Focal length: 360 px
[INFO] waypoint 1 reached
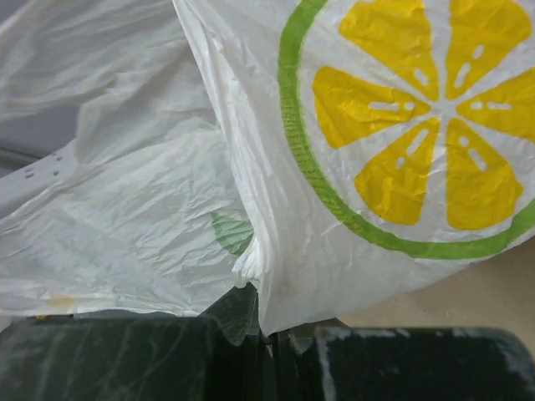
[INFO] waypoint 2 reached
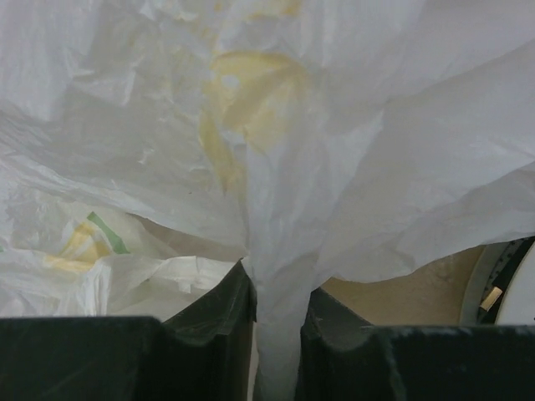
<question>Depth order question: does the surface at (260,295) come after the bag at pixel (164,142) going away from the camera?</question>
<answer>No.</answer>
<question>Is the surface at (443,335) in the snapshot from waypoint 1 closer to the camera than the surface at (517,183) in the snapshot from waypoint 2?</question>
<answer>Yes.</answer>
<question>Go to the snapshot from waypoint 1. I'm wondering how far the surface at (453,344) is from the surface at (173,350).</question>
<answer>1.0 in.</answer>
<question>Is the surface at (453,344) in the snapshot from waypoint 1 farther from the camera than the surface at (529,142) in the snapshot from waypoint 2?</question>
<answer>No.</answer>
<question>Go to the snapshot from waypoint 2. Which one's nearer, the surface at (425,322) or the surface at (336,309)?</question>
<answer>The surface at (336,309).</answer>
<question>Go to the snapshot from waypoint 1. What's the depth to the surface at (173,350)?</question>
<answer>1.2 in.</answer>
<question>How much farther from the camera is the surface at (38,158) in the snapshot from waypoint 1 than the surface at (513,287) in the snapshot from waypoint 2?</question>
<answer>21.3 in.</answer>
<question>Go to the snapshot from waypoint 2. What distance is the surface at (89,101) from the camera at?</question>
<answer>6.2 in.</answer>
